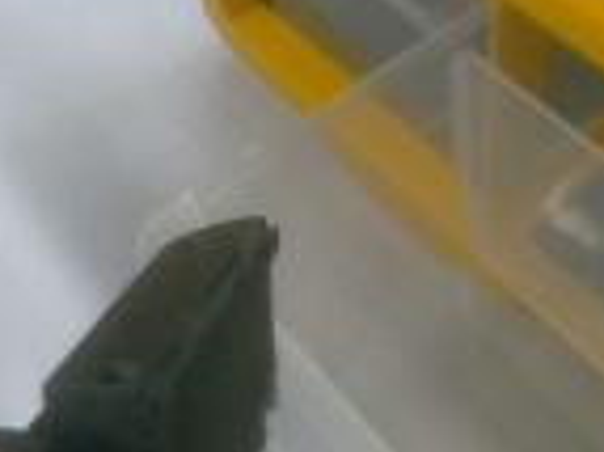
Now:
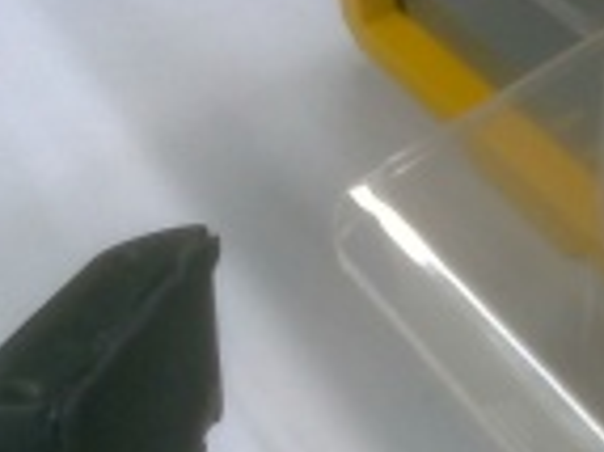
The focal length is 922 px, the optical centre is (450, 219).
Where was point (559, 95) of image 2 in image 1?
[401, 100]
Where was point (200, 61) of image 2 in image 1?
[56, 62]
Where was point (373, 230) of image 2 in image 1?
hidden
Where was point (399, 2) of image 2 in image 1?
out of view
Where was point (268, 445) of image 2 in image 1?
out of view
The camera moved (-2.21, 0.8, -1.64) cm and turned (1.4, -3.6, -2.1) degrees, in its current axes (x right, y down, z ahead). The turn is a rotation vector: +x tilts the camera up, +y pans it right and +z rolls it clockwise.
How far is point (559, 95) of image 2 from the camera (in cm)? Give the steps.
Same point in image 1: (401, 100)
Lens distortion: small
Corrected for the turn = (401, 100) rotated by (-1.4, 3.6, 2.1) degrees = (463, 122)
Shift in x = 463 - 559 = -96 px
Pixels from centre = 463 - 450 = 13 px
Depth = (focal length * move right - pixels from centre * move ahead) / shift = (922 * (-2.21) - 13 * (-1.64)) / (-96) = (-2037.62 - (-21.32)) / (-96) = -2016.3 / (-96) = 21.0 cm
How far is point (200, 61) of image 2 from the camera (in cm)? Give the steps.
Same point in image 1: (56, 62)
Lens distortion: small
Corrected for the turn = (56, 62) rotated by (-1.4, 3.6, 2.1) degrees = (130, 76)
Shift in x = 130 - 200 = -70 px
Pixels from centre = 130 - 450 = -320 px
Depth = (focal length * move right - pixels from centre * move ahead) / shift = (922 * (-2.21) - (-320) * (-1.64)) / (-70) = (-2037.62 - 524.8) / (-70) = -2562.42 / (-70) = 36.6 cm
